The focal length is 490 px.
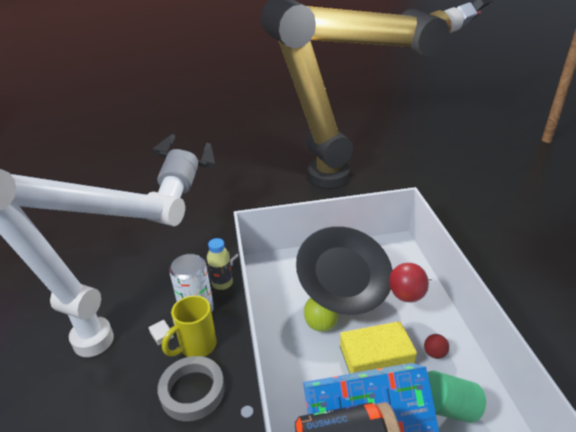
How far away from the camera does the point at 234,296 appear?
991 mm

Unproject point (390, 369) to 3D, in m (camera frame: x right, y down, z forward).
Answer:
(0.149, 0.223, 0.709)

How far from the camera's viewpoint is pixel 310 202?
3.403ft

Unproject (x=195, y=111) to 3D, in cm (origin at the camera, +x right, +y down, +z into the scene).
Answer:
(-32.5, -36.9, 171.7)

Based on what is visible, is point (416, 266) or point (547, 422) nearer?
point (547, 422)

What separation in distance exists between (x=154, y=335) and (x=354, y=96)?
46.89 inches

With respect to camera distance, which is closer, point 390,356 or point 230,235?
point 390,356

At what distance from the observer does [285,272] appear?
1.04m

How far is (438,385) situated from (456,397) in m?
0.03

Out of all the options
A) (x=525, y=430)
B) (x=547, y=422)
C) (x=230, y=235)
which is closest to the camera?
(x=547, y=422)

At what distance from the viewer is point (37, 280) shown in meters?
1.05

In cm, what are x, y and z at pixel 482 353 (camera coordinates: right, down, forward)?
(34.2, 24.1, 85.5)

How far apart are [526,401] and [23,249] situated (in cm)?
78.0

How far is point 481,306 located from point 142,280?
673 mm

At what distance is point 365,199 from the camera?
1.06 metres

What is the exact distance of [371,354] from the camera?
2.671 ft

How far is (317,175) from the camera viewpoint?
1.28 m

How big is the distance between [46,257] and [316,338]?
47.4cm

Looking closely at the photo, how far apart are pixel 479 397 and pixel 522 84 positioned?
4.731ft

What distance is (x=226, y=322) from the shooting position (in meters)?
0.94

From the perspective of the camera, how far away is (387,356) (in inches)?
31.83

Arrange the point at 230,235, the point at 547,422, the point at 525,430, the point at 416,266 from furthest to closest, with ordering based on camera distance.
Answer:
the point at 230,235 → the point at 416,266 → the point at 525,430 → the point at 547,422
